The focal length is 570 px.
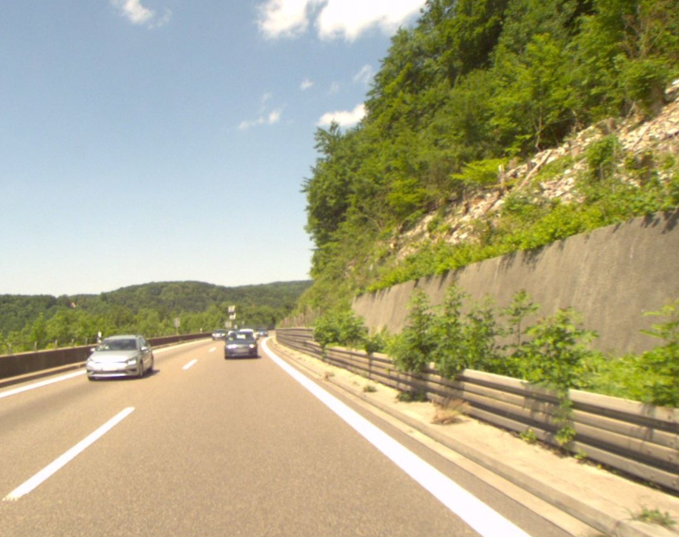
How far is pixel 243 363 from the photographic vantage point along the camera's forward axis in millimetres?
25045

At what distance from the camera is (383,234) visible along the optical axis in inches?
1790

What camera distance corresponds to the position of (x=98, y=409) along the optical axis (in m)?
11.3

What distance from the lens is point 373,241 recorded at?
1791 inches

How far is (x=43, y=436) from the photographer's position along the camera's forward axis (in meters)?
8.47

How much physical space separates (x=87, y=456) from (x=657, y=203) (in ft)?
28.9

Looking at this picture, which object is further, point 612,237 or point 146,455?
point 612,237

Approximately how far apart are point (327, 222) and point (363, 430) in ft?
199

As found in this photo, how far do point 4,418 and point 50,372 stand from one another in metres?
10.2

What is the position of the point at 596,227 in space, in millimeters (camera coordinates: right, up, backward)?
(4172, 601, -10771)

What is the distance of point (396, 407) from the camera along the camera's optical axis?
34.5 feet

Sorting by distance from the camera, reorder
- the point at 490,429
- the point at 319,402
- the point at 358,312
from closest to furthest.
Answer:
the point at 490,429, the point at 319,402, the point at 358,312

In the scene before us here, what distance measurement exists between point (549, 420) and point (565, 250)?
4.86 metres

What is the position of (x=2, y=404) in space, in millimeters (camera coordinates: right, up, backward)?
(-8167, -3232, -12280)

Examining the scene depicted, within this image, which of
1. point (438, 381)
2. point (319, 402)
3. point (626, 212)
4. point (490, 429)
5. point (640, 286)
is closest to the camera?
point (490, 429)

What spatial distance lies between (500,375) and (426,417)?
4.41ft

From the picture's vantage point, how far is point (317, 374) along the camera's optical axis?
18.6m

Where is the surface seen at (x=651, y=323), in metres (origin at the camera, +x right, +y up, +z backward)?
(3.77, -0.74, -7.96)

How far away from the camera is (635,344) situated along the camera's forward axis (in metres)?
8.06

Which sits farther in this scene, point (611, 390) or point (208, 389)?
point (208, 389)

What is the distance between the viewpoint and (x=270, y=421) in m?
9.69

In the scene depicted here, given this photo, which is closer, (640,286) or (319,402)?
(640,286)

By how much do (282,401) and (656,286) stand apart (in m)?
7.13
